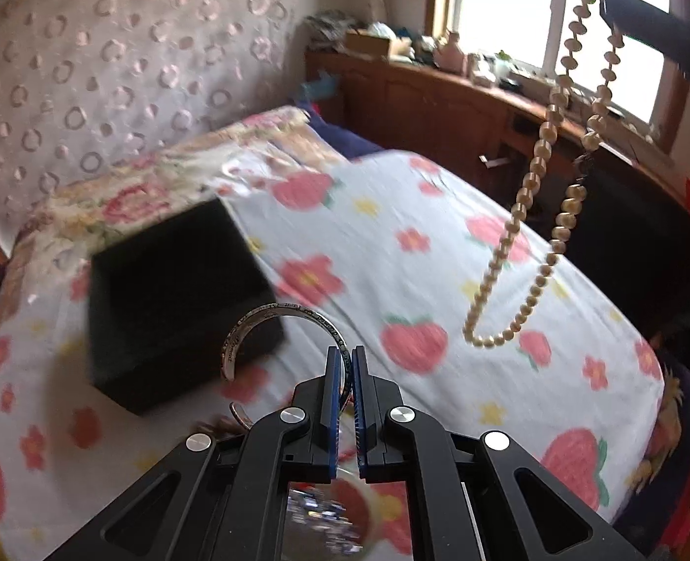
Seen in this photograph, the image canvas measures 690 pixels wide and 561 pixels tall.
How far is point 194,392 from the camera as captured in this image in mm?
179

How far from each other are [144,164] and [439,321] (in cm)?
129.1

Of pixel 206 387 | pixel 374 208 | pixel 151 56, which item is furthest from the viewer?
pixel 151 56

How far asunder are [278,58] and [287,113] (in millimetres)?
910

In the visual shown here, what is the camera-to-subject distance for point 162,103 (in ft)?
4.537

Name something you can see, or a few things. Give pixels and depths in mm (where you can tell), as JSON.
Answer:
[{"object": "open black jewelry box", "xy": [175, 300], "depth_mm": 228}, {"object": "silver open bangle", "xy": [268, 312]}, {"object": "clear round dish", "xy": [327, 526]}, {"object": "copper-coloured ring", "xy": [241, 415]}, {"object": "necklace", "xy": [539, 157]}, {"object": "bed", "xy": [445, 265], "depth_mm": 266}]

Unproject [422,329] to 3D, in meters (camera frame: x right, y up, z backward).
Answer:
(0.058, -0.037, -0.221)

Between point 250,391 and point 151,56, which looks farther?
point 151,56

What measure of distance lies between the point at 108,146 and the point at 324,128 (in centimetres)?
139.9

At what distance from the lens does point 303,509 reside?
13.6cm

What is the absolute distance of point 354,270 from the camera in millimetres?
258

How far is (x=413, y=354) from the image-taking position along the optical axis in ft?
0.678

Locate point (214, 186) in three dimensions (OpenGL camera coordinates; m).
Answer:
(-0.398, 0.285, -0.834)

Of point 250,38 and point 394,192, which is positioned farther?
point 250,38

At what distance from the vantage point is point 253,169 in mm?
897

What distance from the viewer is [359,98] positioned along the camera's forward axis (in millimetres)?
1590

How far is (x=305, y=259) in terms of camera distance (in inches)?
10.41

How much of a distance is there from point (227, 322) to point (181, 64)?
197.6 centimetres
